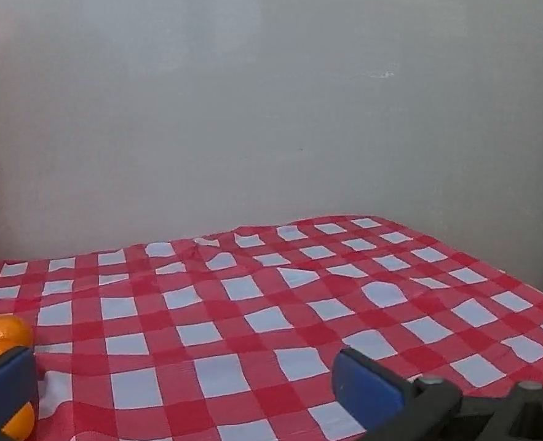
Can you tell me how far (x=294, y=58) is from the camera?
1.810 feet

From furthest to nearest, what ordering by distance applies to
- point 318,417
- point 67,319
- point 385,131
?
point 385,131, point 67,319, point 318,417

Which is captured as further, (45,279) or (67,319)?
(45,279)

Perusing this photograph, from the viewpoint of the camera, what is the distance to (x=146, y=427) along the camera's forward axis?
0.234 metres

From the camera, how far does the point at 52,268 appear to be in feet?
1.461

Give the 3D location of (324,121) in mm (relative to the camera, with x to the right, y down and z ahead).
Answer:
(71, -128, 587)

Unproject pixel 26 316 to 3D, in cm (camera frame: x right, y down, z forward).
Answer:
(-20.6, 8.1, 34.4)

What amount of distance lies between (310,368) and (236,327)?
0.247 ft

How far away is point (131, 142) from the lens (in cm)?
50.2

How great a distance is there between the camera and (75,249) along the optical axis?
502mm

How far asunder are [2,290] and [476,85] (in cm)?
72.9

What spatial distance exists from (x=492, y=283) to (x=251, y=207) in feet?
0.996

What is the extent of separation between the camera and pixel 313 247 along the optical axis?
51.2cm

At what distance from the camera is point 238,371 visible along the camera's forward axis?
29.0 centimetres

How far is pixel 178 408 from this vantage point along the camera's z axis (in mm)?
253

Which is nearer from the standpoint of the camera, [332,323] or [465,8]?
[332,323]

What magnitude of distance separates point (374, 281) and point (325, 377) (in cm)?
15.0

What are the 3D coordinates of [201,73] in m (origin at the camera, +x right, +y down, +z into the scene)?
(-0.077, -0.173, 0.514)

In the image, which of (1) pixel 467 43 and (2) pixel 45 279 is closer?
(2) pixel 45 279

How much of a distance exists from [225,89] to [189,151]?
0.283ft

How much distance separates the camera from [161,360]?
0.972 ft

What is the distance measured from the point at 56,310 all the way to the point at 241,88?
0.333 metres

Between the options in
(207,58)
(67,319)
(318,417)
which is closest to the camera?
(318,417)
